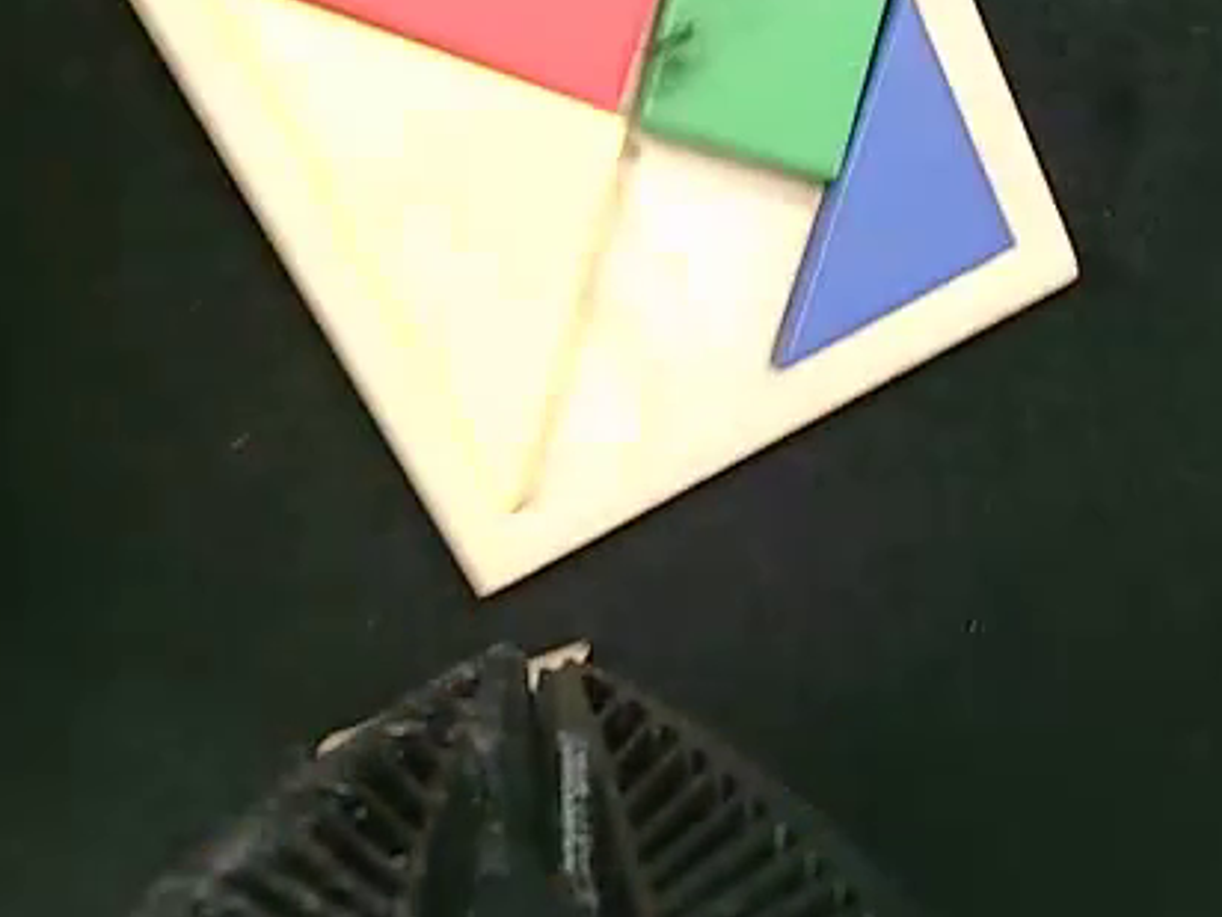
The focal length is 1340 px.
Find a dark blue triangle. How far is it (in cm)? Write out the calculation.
Pixel: (894, 200)
Edge pixels: (843, 177), (1009, 233)
Apparent size = √((1009 - 843)² + (233 - 177)²) = 175 px
Real size ≈ 3.3 cm
Distance = focal length × real size / apparent size = 1340 × 3.3 / 175 = 25.3 cm
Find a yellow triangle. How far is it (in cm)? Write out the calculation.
Pixel: (416, 241)
Edge pixels: (349, 246), (608, 115)
Apparent size = √((608 - 349)² + (246 - 115)²) = 290 px
Real size ≈ 4.9 cm
Distance = focal length × real size / apparent size = 1340 × 4.9 / 290 = 22.6 cm
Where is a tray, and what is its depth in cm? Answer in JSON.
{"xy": [998, 298], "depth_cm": 25.0}
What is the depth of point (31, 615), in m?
0.23
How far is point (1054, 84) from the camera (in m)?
0.25
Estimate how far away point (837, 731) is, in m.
0.26
